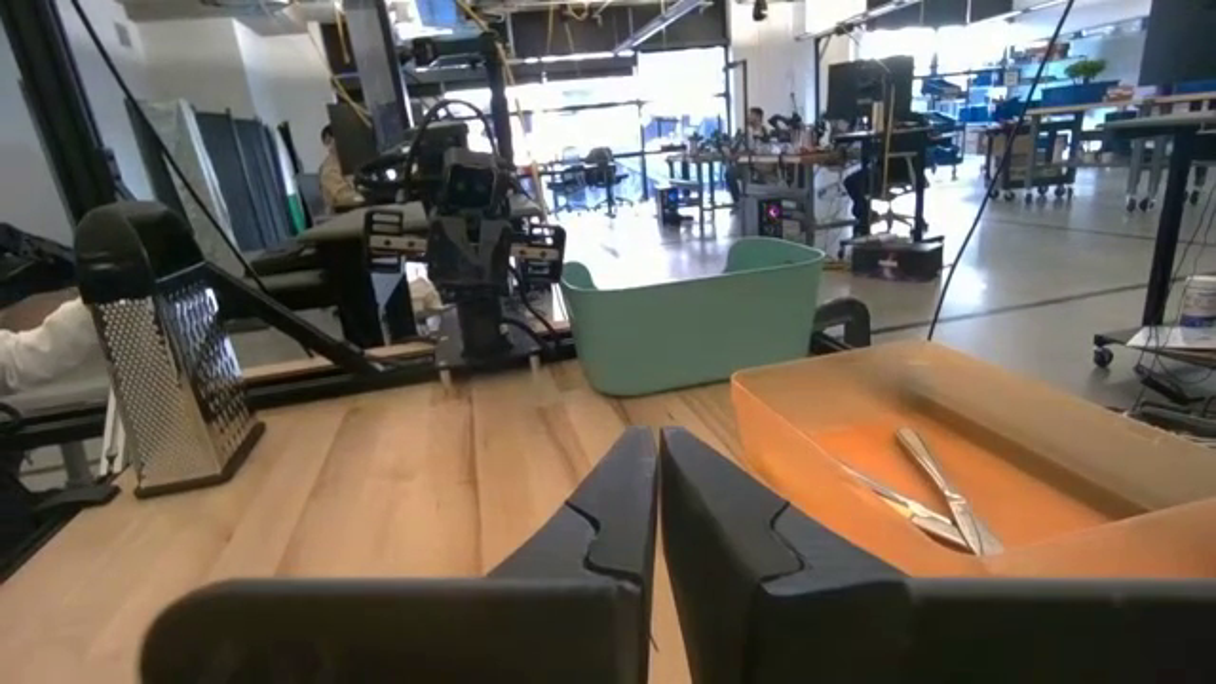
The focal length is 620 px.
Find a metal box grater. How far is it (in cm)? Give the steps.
Location: (192, 428)
Endpoints: (130, 204), (206, 484)
Span in the image = sqrt((206 - 130)^2 + (484 - 204)^2) = 290 px
True span ≈ 24.5 cm
Distance from the camera = focal length * true span / span in the image = 620 * 24.5 / 290 = 52.4 cm
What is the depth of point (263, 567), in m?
0.419
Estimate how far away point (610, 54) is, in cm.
550.0
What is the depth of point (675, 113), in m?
5.668
